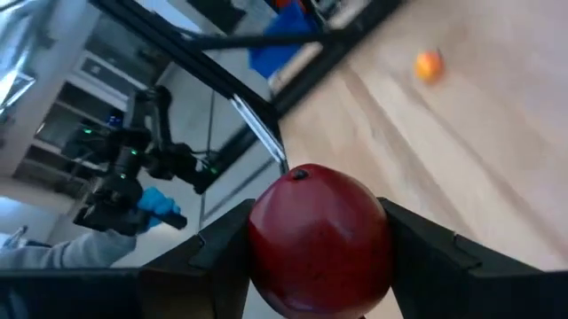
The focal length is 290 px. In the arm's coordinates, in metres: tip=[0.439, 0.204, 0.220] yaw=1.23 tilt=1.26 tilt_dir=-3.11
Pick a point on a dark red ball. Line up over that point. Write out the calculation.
Dark red ball: at (320, 235)
Where the gripper would land: (512, 311)
Offset right in the image ≈ 0.018 m, ignoring height (the point only appears left of the landing spot because of the viewpoint)
Offset up in the image ≈ -0.024 m, ignoring height (the point only appears above the landing spot because of the viewpoint)
Image right, in the arm's axes = (cos(yaw), sin(yaw)) = (cos(1.23), sin(1.23)) = (0.334, 0.942)
Image up, in the arm's axes = (-sin(yaw), cos(yaw)) = (-0.942, 0.334)
Move = offset right · image right + offset up · image up = 0.018 · (0.334, 0.942) + (-0.024) · (-0.942, 0.334) = (0.029, 0.009) m
Goal = tip + move = (0.439, 0.204) + (0.029, 0.009) = (0.468, 0.213) m
Distance to move = √(0.029² + 0.009²) = 0.030 m
Lined up before the move (within 0.02 m)? 0.030 ≥ 0.02, so no
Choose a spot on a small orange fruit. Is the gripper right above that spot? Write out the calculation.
Small orange fruit: at (429, 66)
Where the gripper would land: (512, 311)
Offset right in the image ≈ 0.042 m, ignoring height (the point only appears left of the landing spot because of the viewpoint)
Offset up in the image ≈ 0.268 m
Image right, in the arm's axes = (cos(yaw), sin(yaw)) = (cos(1.23), sin(1.23)) = (0.334, 0.942)
Image up, in the arm's axes = (-sin(yaw), cos(yaw)) = (-0.942, 0.334)
Move = offset right · image right + offset up · image up = 0.042 · (0.334, 0.942) + 0.268 · (-0.942, 0.334) = (-0.238, 0.129) m
Goal = tip + move = (0.439, 0.204) + (-0.238, 0.129) = (0.201, 0.333) m
Distance to move = √((-0.238)² + 0.129²) = 0.271 m
Lined up (within 0.02 m)? 0.271 ≥ 0.02, so no
